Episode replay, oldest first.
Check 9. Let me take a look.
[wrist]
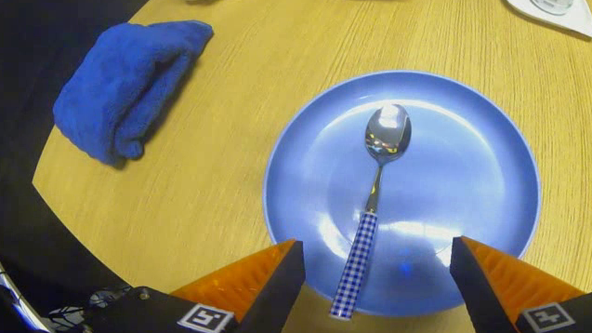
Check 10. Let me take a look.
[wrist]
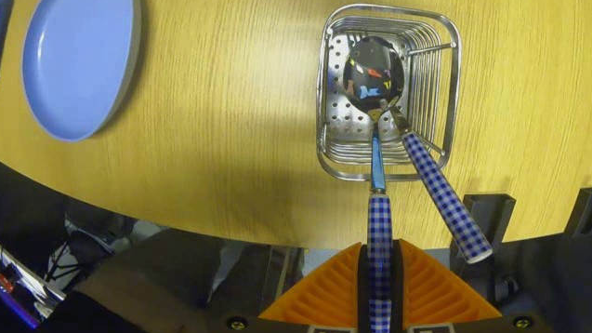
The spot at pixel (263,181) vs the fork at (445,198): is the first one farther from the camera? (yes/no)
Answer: yes
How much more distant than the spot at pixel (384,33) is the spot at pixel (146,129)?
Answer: approx. 6.2 centimetres
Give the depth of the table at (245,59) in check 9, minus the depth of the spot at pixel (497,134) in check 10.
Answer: 7.5 centimetres
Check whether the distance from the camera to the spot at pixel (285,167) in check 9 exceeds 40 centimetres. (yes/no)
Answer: no
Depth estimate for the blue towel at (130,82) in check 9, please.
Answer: approx. 24.5 centimetres
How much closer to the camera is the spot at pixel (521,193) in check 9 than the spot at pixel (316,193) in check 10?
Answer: 10.2 centimetres
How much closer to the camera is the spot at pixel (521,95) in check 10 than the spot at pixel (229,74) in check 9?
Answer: 8.8 centimetres
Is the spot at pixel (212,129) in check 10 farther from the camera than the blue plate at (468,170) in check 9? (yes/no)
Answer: yes
